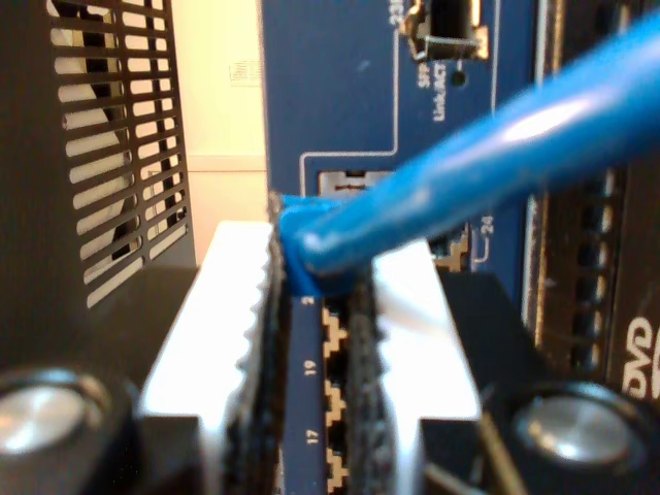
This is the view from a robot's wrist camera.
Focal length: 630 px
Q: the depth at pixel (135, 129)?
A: 43.6 cm
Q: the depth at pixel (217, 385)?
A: 6.9 cm
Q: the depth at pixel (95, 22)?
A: 37.8 cm
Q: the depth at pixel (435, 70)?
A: 10.6 cm
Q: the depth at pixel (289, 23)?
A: 10.6 cm
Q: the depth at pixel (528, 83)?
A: 10.4 cm
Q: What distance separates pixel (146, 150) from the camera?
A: 45.9 cm
